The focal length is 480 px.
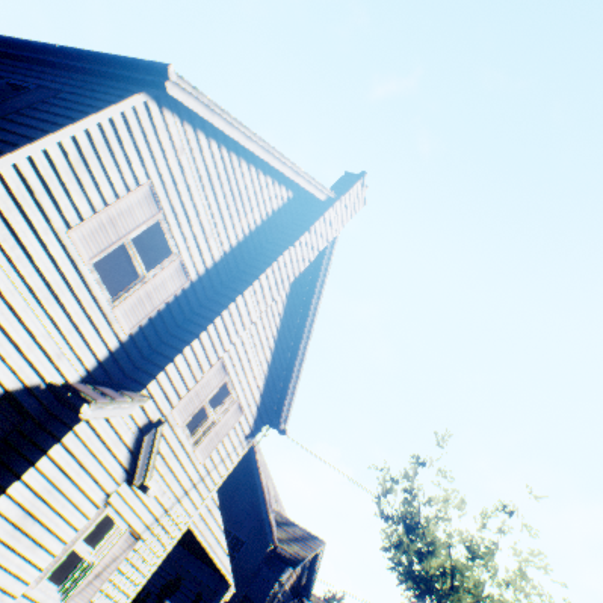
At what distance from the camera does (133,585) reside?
12.7 metres

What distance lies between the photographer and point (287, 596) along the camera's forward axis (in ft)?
95.8

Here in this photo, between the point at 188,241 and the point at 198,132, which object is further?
the point at 188,241

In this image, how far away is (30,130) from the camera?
7461 mm

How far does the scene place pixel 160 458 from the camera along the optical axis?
38.9 feet

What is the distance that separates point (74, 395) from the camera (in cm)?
884

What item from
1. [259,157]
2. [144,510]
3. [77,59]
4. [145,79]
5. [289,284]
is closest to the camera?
[145,79]

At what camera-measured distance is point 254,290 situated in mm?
11447

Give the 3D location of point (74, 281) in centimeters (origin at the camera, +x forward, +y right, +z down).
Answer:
(844, -360, -39)

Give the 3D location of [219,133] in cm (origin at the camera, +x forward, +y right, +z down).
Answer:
(966, -162, -340)

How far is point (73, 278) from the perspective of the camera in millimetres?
8403

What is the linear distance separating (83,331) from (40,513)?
287 centimetres

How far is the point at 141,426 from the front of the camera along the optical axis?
10.1 metres

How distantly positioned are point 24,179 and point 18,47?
4.38 metres

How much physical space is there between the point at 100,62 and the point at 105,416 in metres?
6.05

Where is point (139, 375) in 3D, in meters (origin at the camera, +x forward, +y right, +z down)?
(9.99, -3.00, 1.32)

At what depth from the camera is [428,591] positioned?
34.7 meters

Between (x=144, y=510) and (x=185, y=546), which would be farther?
(x=185, y=546)

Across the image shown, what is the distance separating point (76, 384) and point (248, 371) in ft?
16.6

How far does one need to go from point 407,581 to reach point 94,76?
36467mm

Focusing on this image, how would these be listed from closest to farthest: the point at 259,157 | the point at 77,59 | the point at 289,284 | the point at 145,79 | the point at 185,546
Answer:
the point at 145,79 → the point at 77,59 → the point at 259,157 → the point at 289,284 → the point at 185,546

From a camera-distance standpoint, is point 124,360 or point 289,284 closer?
point 124,360

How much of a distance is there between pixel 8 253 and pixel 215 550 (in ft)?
36.8
